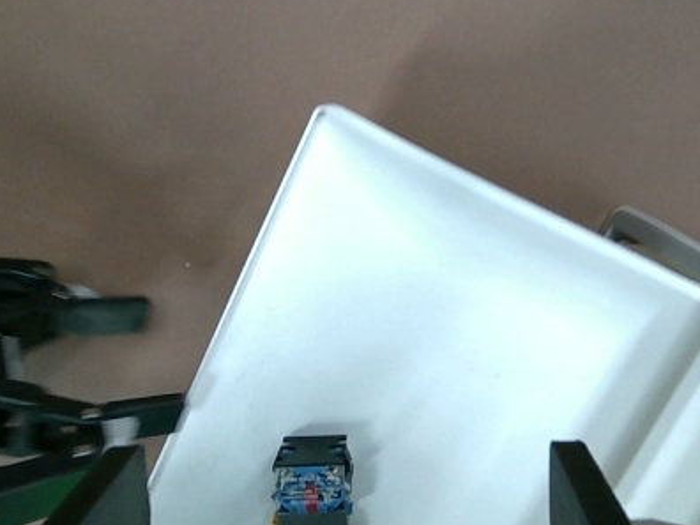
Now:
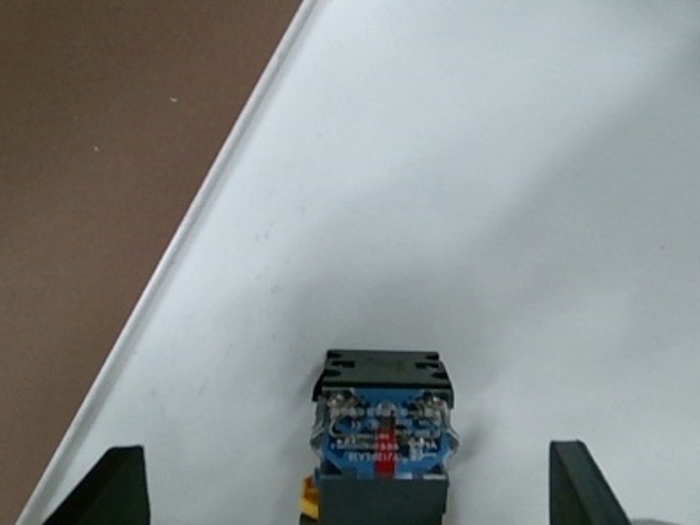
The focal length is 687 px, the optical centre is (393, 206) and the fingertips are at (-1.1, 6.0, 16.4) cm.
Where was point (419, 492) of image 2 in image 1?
[332, 518]
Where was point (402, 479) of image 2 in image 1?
[322, 513]
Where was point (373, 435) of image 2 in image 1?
[303, 491]
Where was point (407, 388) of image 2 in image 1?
[320, 465]
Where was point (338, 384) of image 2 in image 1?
[283, 465]
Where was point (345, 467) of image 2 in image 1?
[291, 508]
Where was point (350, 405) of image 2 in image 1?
[290, 476]
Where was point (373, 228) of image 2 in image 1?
[303, 370]
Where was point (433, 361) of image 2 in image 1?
[342, 442]
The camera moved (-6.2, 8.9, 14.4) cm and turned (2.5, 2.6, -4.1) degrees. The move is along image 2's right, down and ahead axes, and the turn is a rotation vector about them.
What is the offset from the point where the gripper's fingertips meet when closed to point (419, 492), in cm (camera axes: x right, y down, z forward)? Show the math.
Same point in image 1: (332, 518)
Lens distortion: small
With the camera's turn undone = (332, 518) rotated by (-2.5, -2.6, 4.1) degrees = (275, 550)
Disparity in x = 275 - 419 = -144 px
Pixels from centre = 275 - 393 = -118 px
Depth = (focal length * move right - pixels from centre * move ahead) / disparity = (687 * (-6.2) - (-118) * 14.4) / (-144) = (-4259.4 - (-1699.2)) / (-144) = -2560.2 / (-144) = 17.8 cm
Right of the camera = (x - centre x) * depth / focal length = (419 - 393) * 17.8 / 687 = 0.7 cm
Down from the camera = (y - centre y) * depth / focal length = (492 - 206) * 17.8 / 687 = 7.4 cm
Offset = (right, down, depth) - fingertips = (0.7, 7.4, 17.8) - (-1.1, 6.0, 16.4) = (1.8, 1.4, 1.4) cm
Is that point where the fingertips would close? maybe
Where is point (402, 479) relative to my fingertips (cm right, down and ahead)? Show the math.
Same point in image 1: (322, 513)
Lens distortion: small
With the camera's turn undone = (322, 513) rotated by (-2.5, -2.6, 4.1) degrees = (265, 545)
Disparity in x = 265 - 402 = -137 px
Pixels from centre = 265 - 393 = -128 px
Depth = (focal length * move right - pixels from centre * move ahead) / disparity = (687 * (-6.2) - (-128) * 14.4) / (-137) = (-4259.4 - (-1843.2)) / (-137) = -2416.2 / (-137) = 17.6 cm
Right of the camera = (x - centre x) * depth / focal length = (402 - 393) * 17.6 / 687 = 0.2 cm
Down from the camera = (y - centre y) * depth / focal length = (479 - 206) * 17.6 / 687 = 7.0 cm
Offset = (right, down, depth) - fingertips = (0.2, 7.0, 17.6) - (-1.1, 6.0, 16.4) = (1.3, 1.0, 1.2) cm
Is that point where the fingertips would close? maybe
